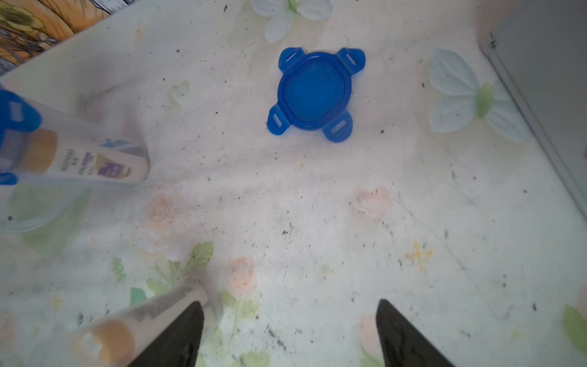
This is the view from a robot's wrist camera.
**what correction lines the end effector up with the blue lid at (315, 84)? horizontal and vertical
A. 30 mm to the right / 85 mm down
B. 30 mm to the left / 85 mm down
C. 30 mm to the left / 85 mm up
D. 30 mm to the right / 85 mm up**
D.

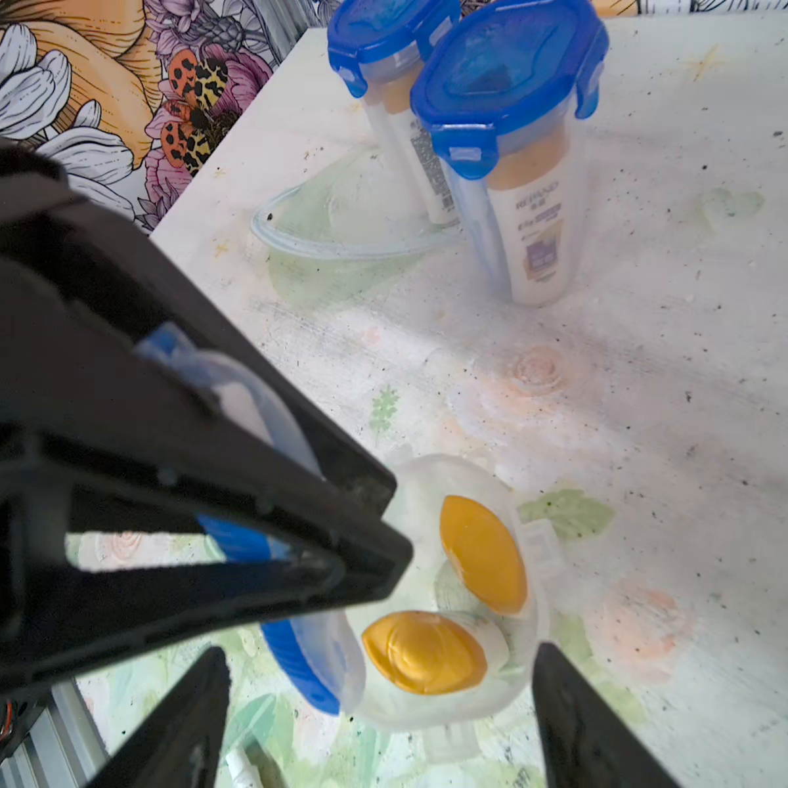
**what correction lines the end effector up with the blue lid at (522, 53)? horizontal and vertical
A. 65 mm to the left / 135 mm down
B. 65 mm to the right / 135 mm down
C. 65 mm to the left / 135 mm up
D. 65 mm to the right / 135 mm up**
D.

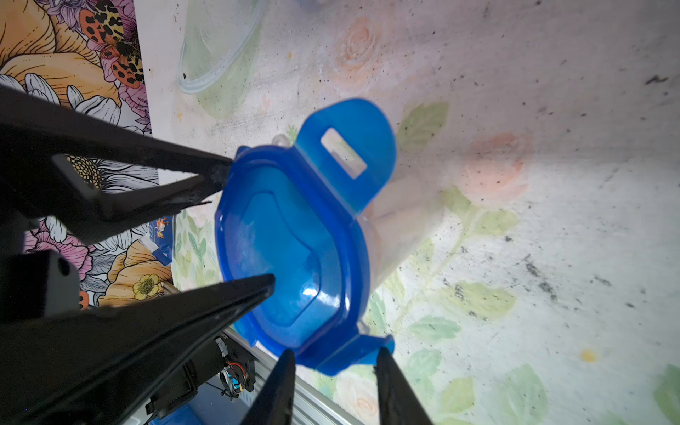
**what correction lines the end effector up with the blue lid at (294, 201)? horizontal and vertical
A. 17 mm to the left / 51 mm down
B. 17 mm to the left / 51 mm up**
B.

